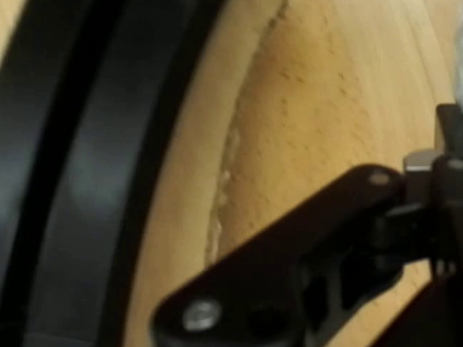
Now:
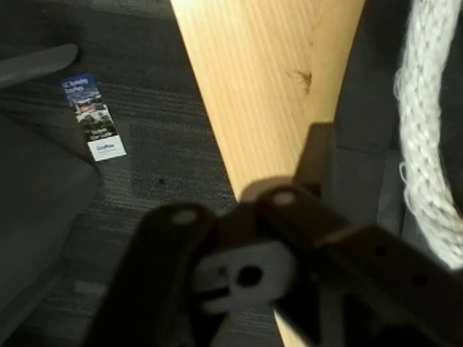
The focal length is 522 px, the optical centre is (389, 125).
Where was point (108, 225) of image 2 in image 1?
out of view
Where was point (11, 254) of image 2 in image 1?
out of view
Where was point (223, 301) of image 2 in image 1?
on the gripper
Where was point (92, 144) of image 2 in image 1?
out of view
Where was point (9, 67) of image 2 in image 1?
out of view
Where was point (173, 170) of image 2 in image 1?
out of view
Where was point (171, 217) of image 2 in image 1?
on the gripper
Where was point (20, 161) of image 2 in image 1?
out of view
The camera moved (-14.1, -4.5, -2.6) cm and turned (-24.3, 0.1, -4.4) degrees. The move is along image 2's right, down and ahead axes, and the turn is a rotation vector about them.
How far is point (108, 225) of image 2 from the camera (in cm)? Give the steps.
Match in image 1: out of view, so can't triangulate
Depth ≈ 140.2 cm
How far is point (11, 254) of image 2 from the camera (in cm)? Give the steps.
Match in image 1: out of view, so can't triangulate
Depth ≈ 114.5 cm
